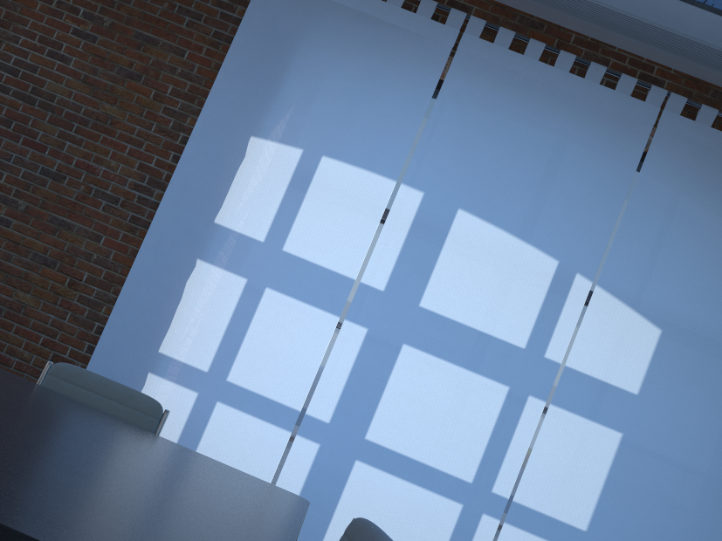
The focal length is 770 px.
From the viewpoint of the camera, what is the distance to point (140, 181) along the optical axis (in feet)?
16.1

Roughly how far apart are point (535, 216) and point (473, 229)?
0.39 m

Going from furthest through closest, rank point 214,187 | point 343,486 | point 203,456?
point 214,187
point 343,486
point 203,456

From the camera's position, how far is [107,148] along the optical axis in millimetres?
4950

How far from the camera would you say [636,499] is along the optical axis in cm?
457

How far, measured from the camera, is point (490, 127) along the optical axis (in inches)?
195

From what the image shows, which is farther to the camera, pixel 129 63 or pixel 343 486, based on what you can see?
pixel 129 63

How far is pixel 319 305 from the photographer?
4.73 meters

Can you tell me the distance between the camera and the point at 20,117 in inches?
196

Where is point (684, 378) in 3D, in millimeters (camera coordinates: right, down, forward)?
(1941, 651, 4698)

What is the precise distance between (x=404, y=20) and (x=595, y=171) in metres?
1.54

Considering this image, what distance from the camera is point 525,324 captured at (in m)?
4.73

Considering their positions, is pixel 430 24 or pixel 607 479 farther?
pixel 430 24

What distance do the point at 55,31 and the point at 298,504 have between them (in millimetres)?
3780

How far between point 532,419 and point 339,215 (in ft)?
5.59

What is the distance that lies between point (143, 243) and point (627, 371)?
3052 millimetres

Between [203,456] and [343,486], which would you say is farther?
[343,486]

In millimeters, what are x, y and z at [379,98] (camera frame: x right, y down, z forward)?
(113, -1080, 4961)

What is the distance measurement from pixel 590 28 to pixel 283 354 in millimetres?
2834

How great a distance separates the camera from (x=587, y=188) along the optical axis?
4.89 m

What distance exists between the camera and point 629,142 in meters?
4.94

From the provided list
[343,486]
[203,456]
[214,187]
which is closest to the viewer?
[203,456]

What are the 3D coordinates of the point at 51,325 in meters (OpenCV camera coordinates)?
(-1.93, 0.34, 4.75)
